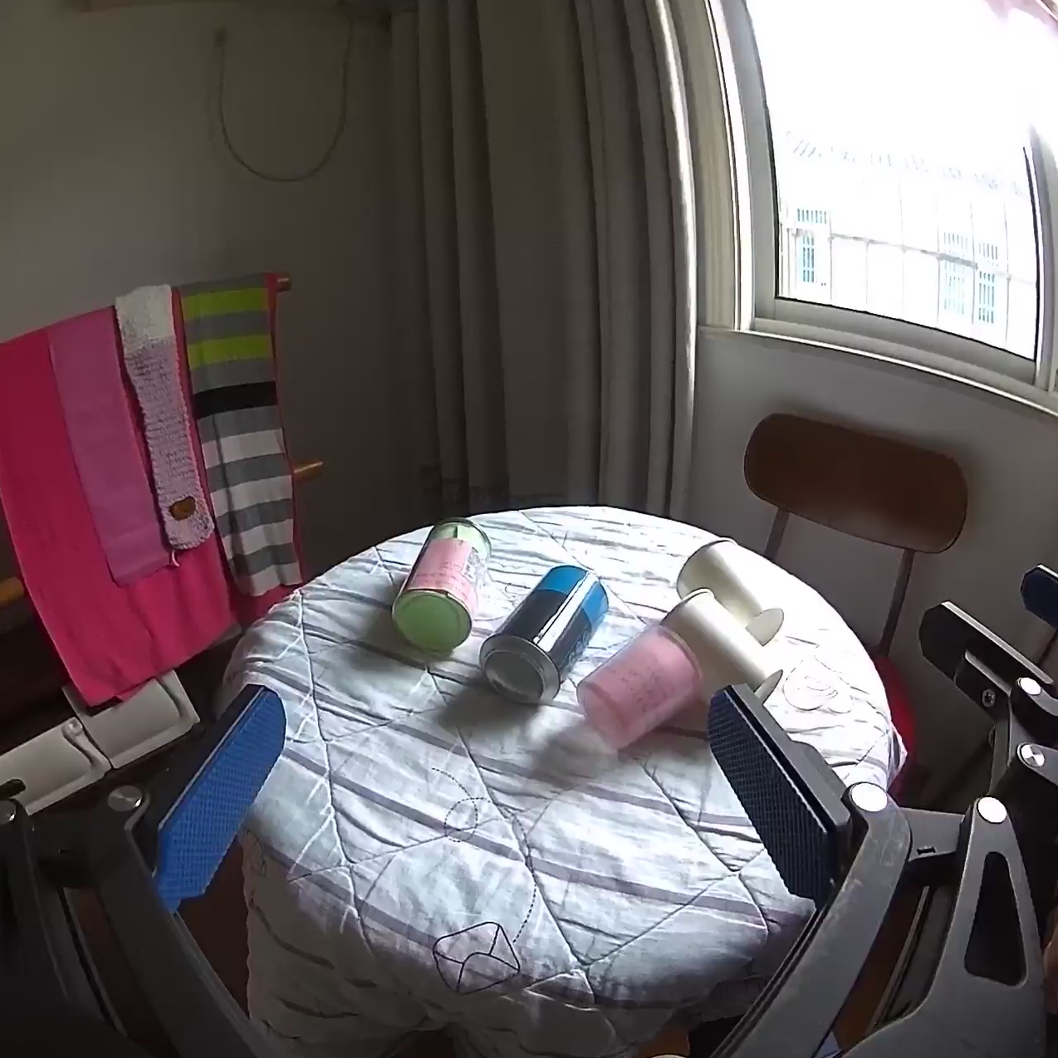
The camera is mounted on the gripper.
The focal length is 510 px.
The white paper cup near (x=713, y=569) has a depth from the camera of 40.4 cm.
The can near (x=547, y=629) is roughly 5.8 cm across.
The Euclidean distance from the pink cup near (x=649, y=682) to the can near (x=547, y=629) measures 8.2 cm.
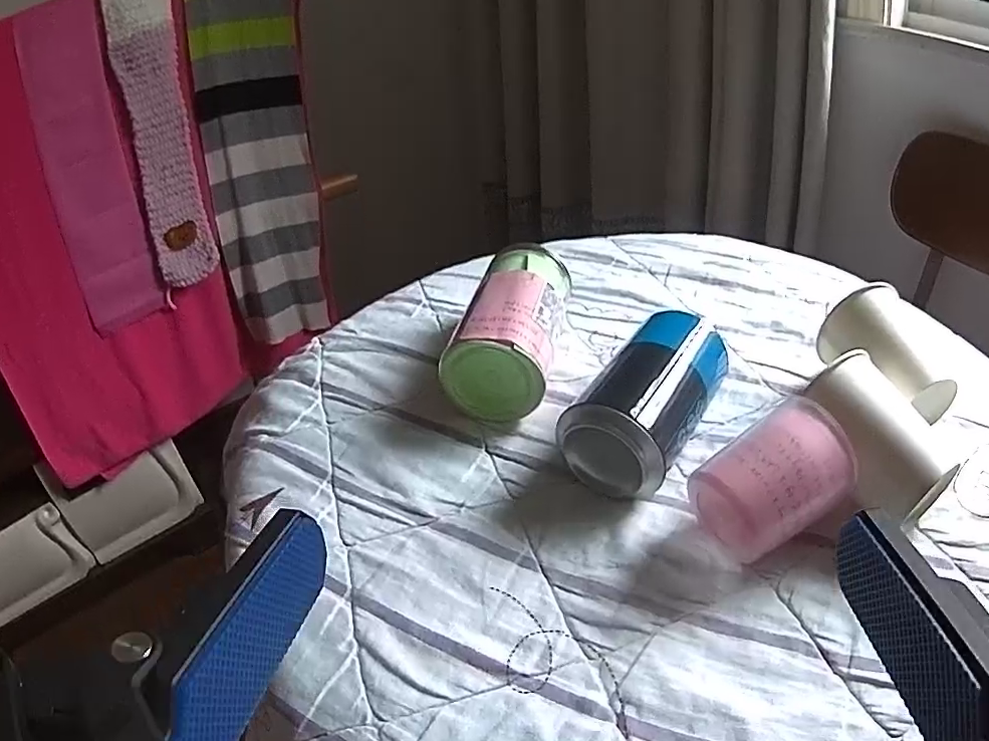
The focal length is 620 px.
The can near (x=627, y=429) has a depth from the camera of 30.2 cm.
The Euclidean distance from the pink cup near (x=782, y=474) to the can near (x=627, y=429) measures 7.9 cm.
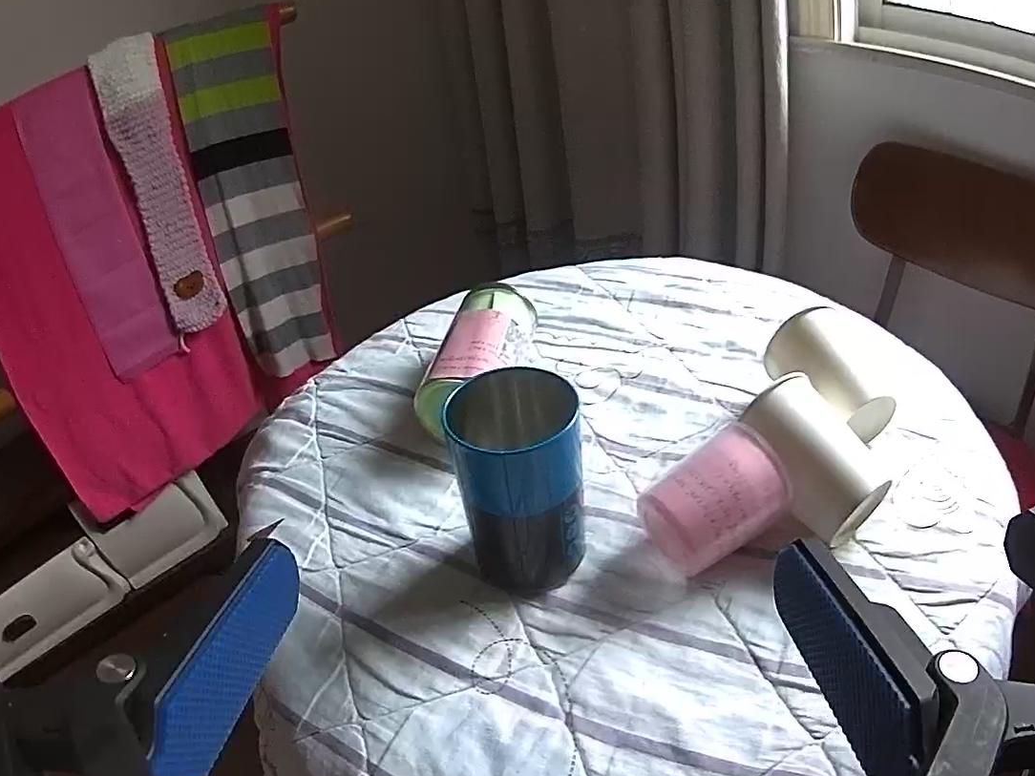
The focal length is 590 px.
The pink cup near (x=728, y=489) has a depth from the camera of 28.4 cm.
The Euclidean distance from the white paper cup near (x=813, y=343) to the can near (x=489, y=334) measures 22.5 cm.
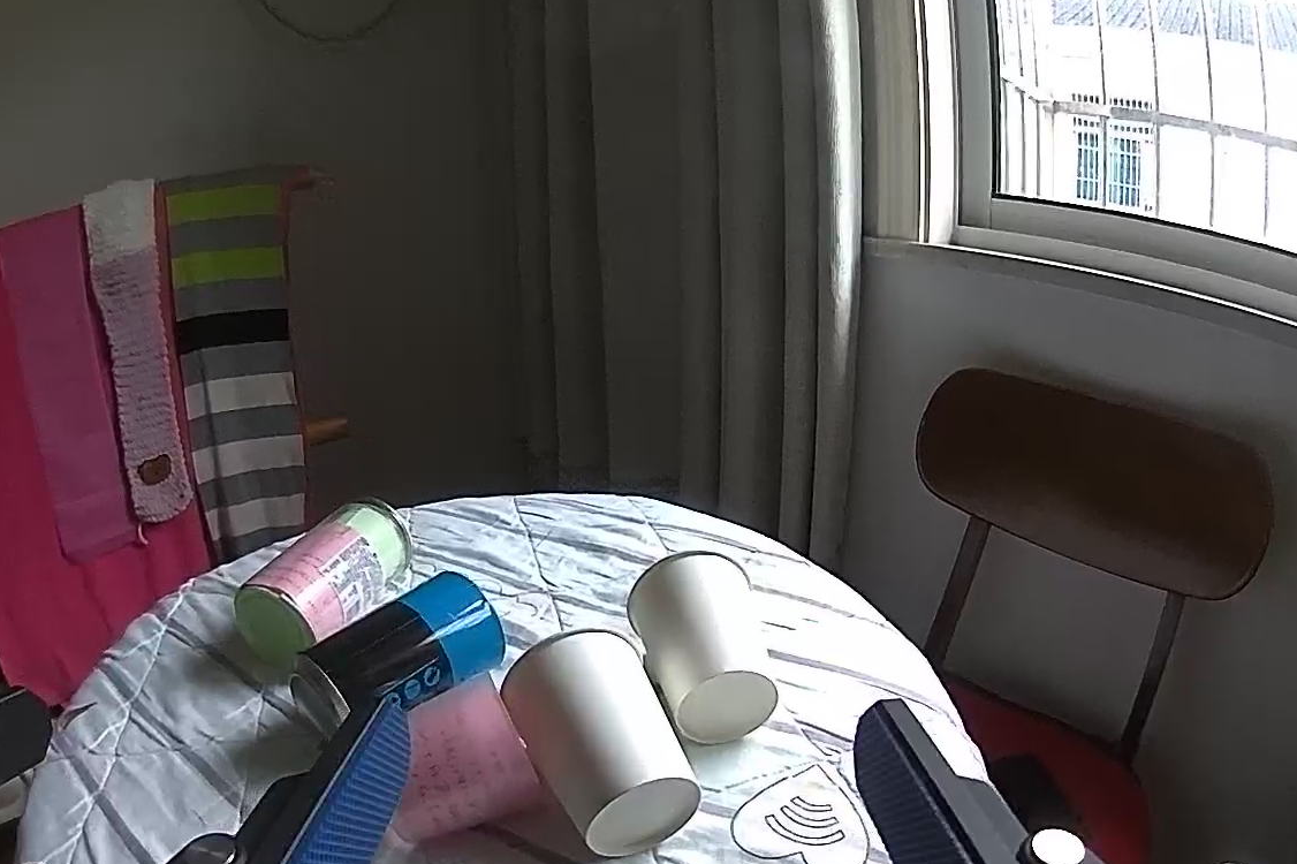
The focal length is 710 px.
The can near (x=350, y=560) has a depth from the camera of 43.2 cm.
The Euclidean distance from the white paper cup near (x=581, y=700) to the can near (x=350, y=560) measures 21.9 cm.
